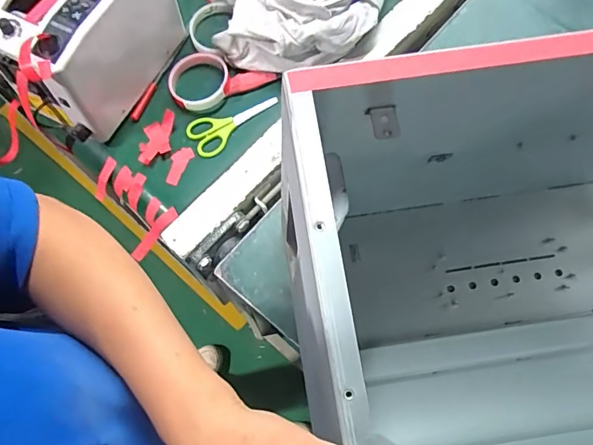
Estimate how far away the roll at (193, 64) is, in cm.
62.8
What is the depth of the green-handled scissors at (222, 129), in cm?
62.1
